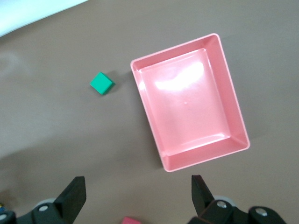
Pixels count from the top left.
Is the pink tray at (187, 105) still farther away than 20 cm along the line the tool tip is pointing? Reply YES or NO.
YES.

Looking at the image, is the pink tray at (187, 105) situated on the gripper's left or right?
For the pink tray at (187, 105), it's right.

